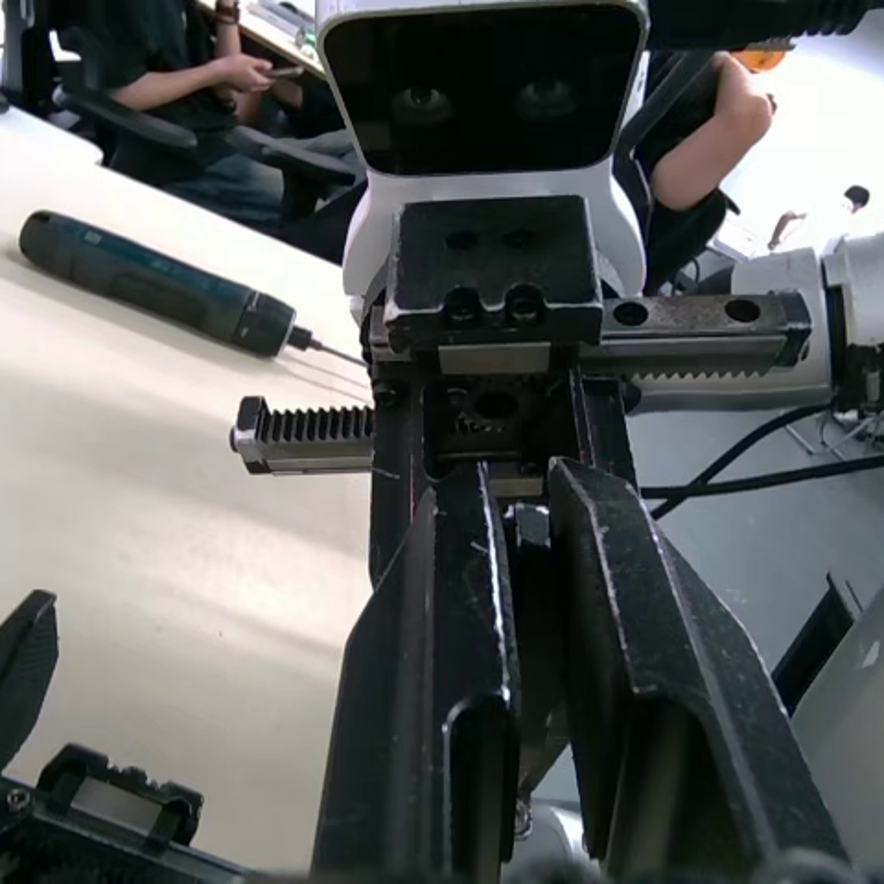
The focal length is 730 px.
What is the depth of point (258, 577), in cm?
32.5
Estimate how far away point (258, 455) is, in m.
0.16
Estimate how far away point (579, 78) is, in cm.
10.9
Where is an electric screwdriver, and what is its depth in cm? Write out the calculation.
Position in the image: (151, 277)
Endpoints: (182, 322), (201, 271)
Size in pixels = sqrt((201 - 182)^2 + (322 - 271)^2) = 54 px
True size: about 3.5 cm
Depth = focal length * true size / size in pixels = 730 * 3.5 / 54 = 47.3 cm
